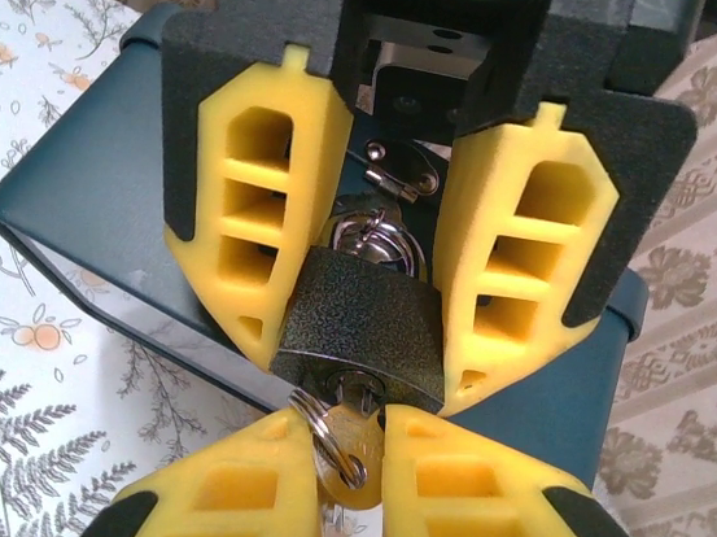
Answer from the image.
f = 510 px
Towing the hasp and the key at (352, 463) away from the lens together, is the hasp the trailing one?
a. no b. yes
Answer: a. no
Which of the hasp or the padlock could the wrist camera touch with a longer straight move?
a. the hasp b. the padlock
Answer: a. the hasp
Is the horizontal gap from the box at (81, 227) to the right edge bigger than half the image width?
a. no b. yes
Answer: b. yes
